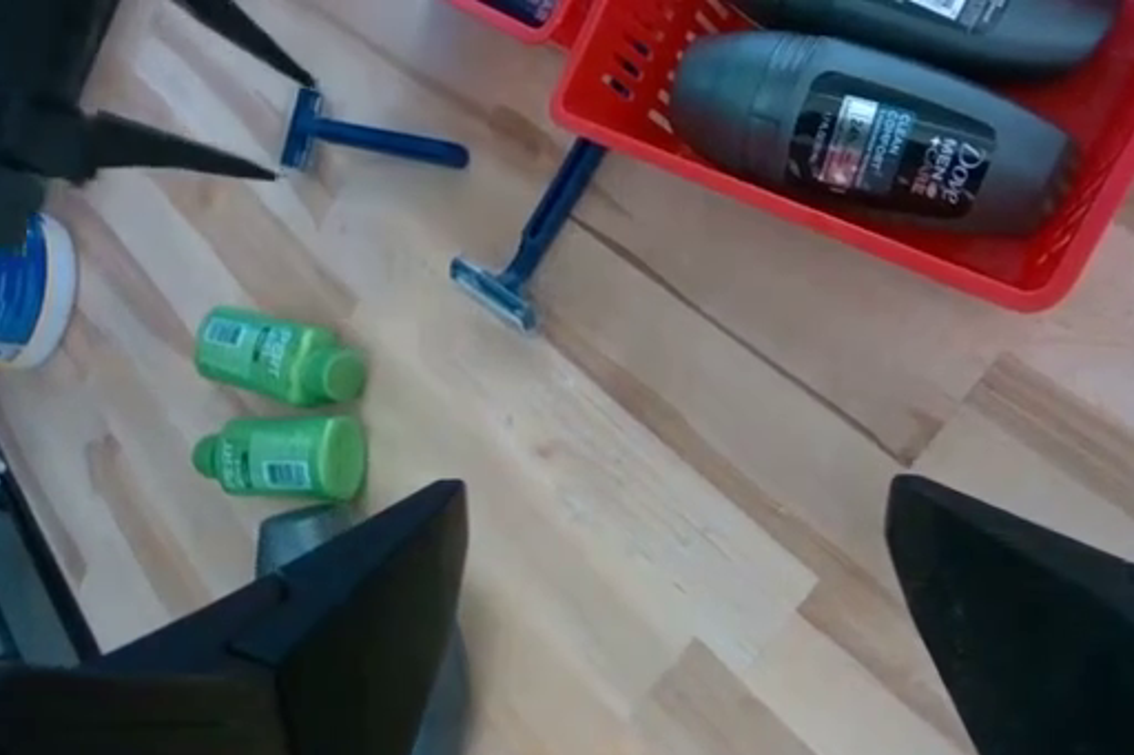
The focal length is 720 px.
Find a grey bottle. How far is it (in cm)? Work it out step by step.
Pixel: (873, 133)
Edge pixels: (674, 83), (1066, 177)
Size in the image = √((1066 − 674)² + (177 − 83)²) = 403 px
True size ≈ 11.1 cm
Distance from the camera = focal length × true size / size in the image = 720 × 11.1 / 403 = 19.8 cm
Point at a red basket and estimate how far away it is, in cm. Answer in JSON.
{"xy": [1046, 271], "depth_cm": 16.1}
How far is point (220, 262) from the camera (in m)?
0.392
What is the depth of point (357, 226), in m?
0.341
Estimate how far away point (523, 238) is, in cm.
28.6
